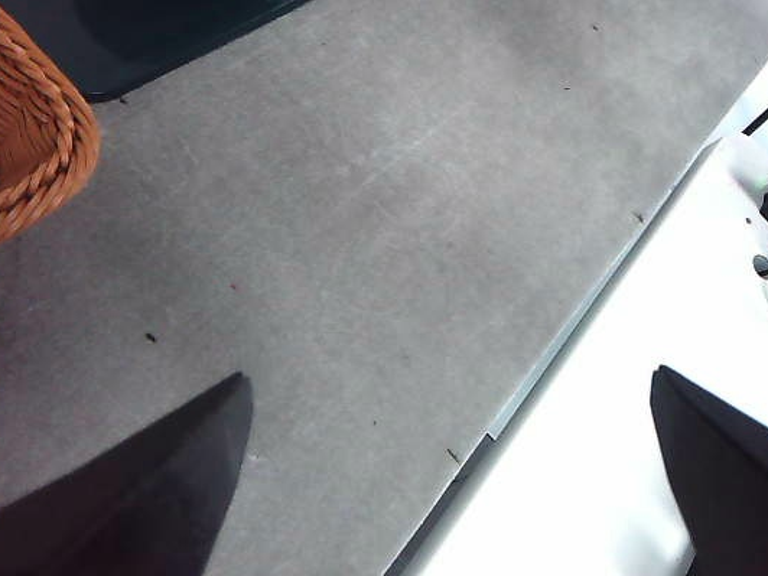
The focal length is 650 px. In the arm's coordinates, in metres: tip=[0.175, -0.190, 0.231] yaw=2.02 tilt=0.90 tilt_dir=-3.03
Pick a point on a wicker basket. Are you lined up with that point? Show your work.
Wicker basket: pixel (41, 134)
Going straight down, the gripper lands at: (278, 497)
Error right in the image ≈ -0.117 m
Error up in the image ≈ 0.124 m
Image right, in the arm's axes = (cos(yaw), sin(yaw)) = (cos(2.02), sin(2.02)) = (-0.434, 0.901)
Image up, in the arm's axes = (-sin(yaw), cos(yaw)) = (-0.901, -0.434)
Move = error right · image right + error up · image up = -0.117 · (-0.434, 0.901) + 0.124 · (-0.901, -0.434) = (-0.061, -0.159) m
Target = tip + move = (0.175, -0.190) + (-0.061, -0.159) = (0.114, -0.349) m
Length of the move = √((-0.061)² + (-0.159)²) = 0.170 m
Lined up (within 0.02 m)? 0.170 ≥ 0.02, so no
